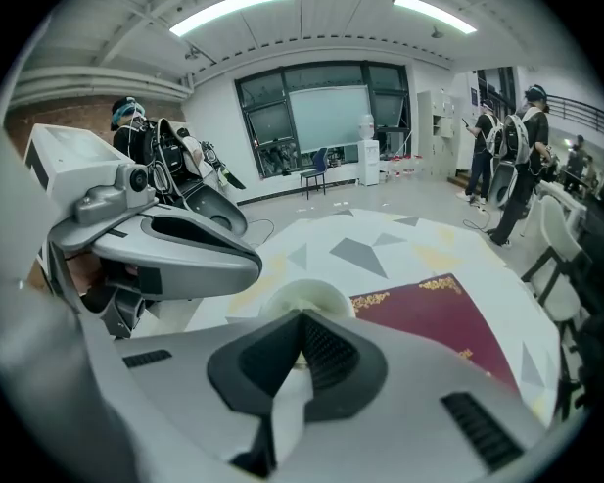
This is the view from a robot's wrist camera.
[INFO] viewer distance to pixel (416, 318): 4.5 in.
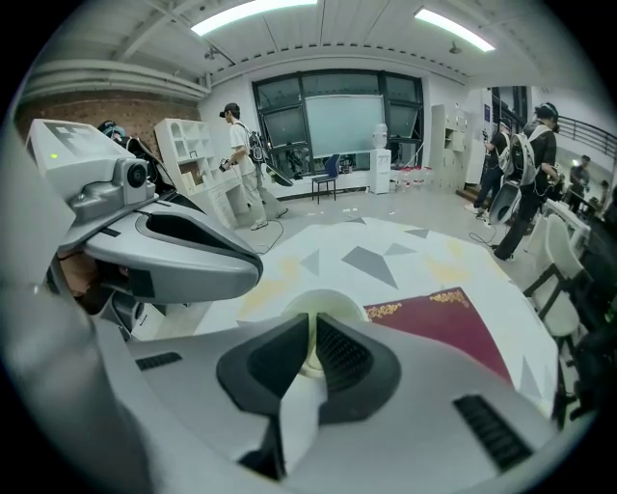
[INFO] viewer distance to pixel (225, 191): 77.3 in.
